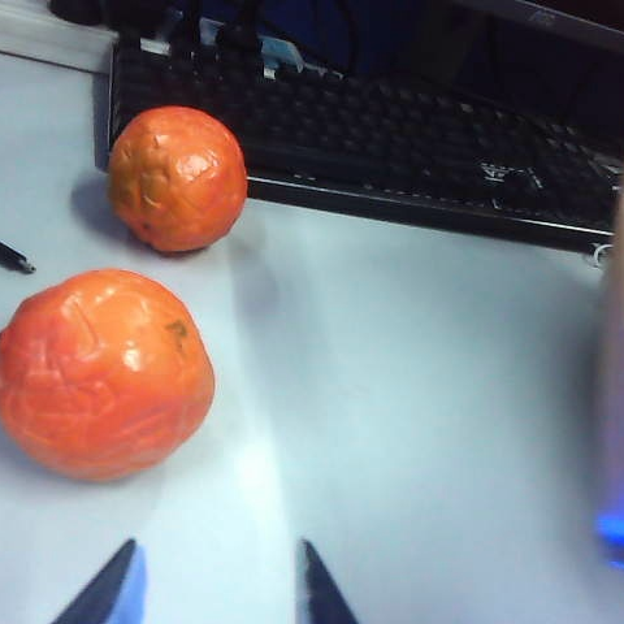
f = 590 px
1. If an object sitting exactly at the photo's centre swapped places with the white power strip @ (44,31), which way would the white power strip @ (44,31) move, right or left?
right
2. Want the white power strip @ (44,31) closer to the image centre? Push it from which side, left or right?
left
